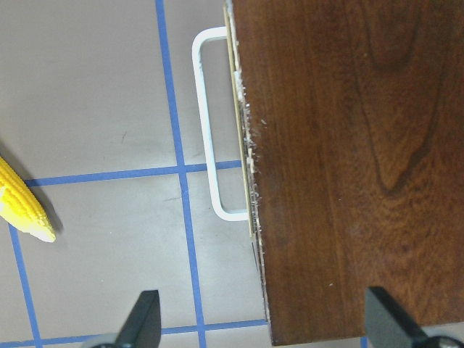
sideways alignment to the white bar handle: 31mm left.
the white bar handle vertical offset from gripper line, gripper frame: 163mm up.
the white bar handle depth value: 289mm.
